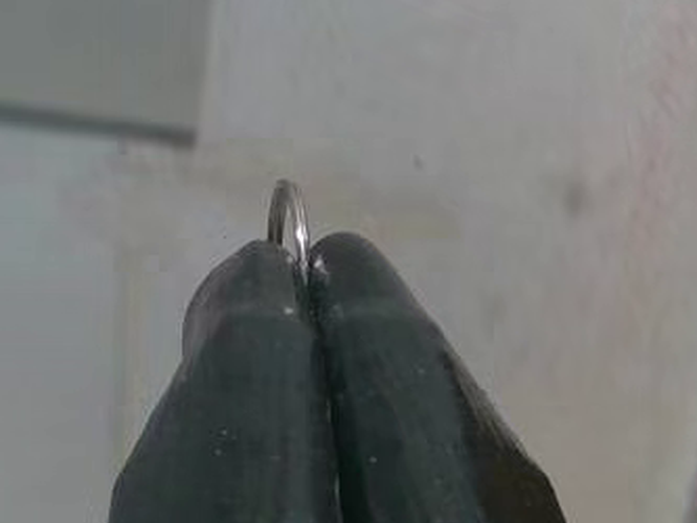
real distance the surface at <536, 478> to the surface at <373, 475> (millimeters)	14
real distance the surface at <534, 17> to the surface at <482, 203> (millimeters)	87
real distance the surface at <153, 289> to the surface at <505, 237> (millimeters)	177
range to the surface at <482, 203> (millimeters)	410
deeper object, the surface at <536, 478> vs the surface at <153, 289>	surface at <153, 289>
